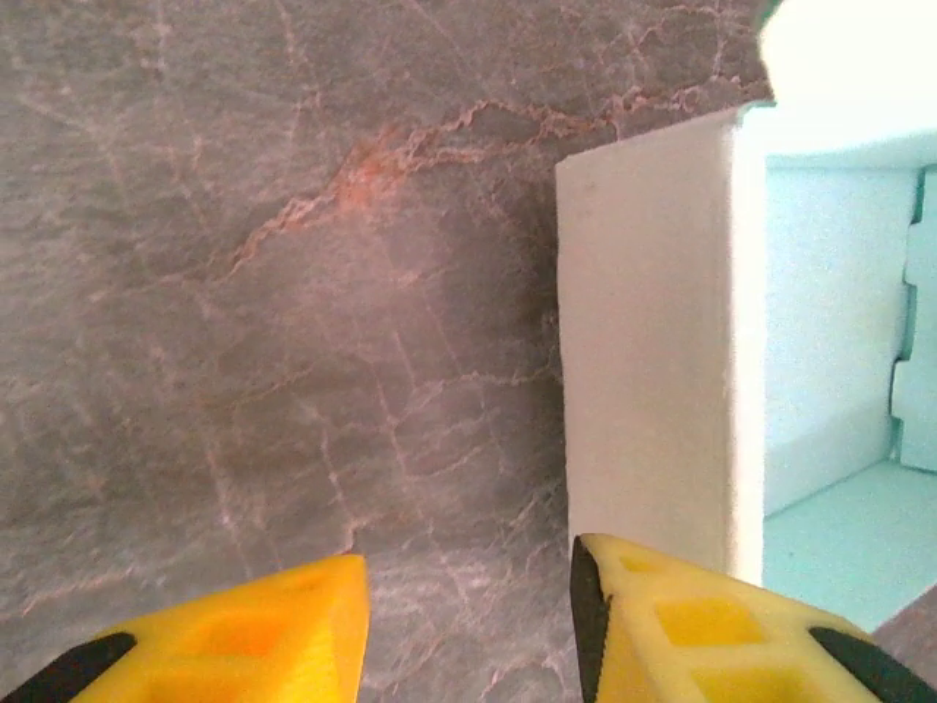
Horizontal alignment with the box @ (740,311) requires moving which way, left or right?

right

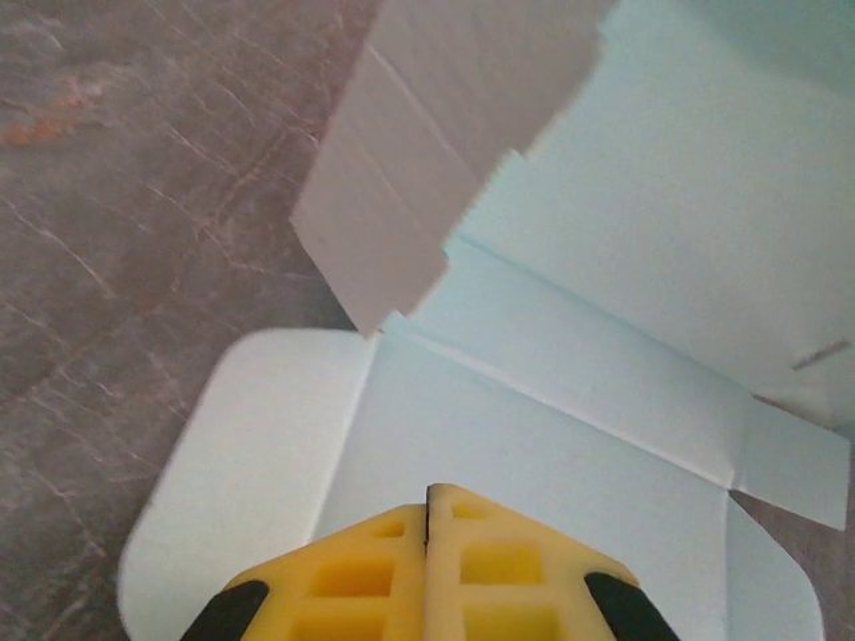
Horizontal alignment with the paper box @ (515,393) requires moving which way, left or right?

right

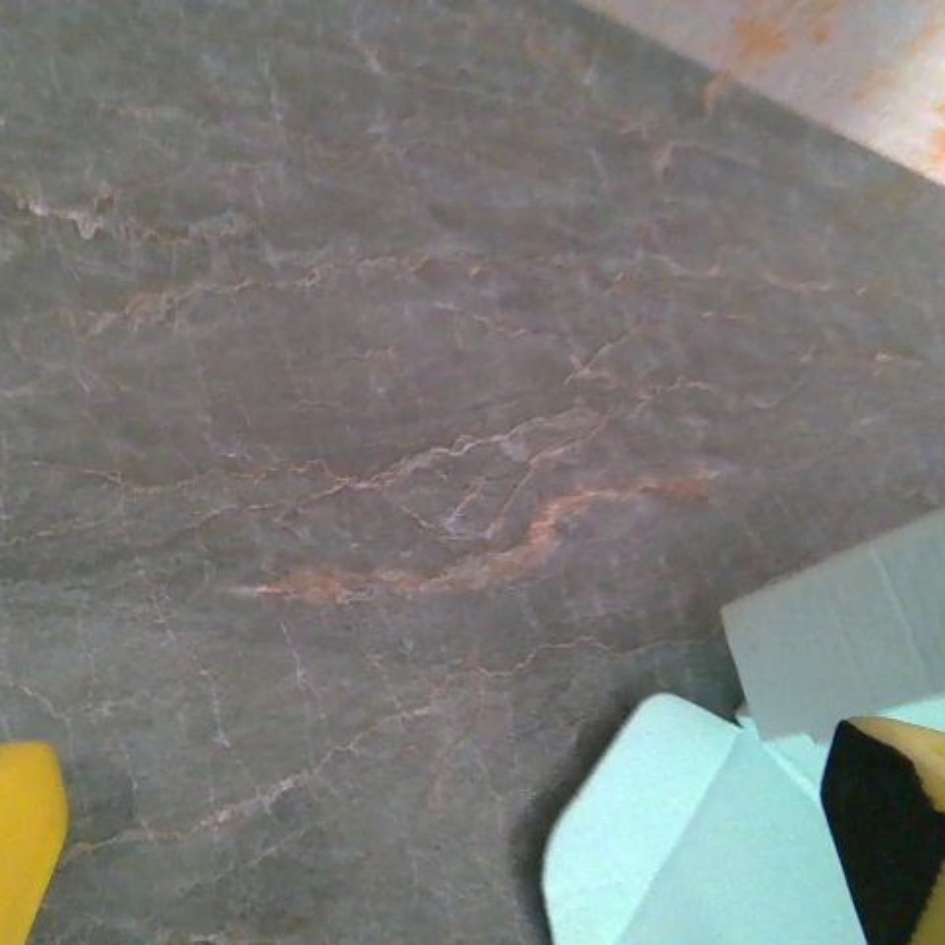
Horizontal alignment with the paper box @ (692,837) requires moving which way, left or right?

right

